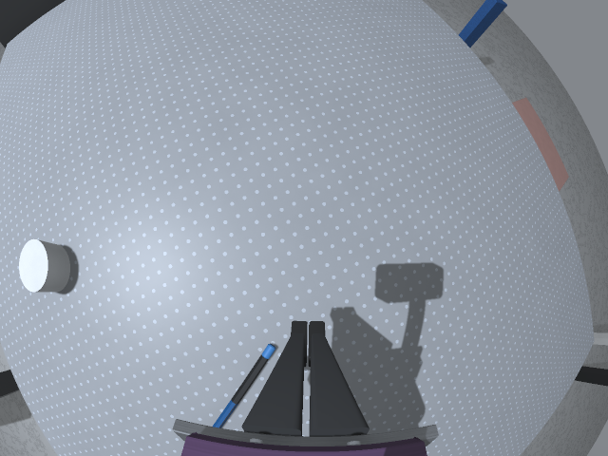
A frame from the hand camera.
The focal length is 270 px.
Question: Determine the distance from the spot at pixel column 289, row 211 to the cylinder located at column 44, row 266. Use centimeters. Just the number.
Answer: 23.6

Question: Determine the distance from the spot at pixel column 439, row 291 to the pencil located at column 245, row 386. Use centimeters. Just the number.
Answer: 20.3

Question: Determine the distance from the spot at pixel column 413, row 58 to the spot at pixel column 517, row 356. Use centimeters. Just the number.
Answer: 43.1

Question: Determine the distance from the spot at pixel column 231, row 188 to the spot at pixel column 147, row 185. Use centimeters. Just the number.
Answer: 8.2

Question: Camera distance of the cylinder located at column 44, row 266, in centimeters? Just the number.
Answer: 15.3

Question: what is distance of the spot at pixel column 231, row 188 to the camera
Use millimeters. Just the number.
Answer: 227

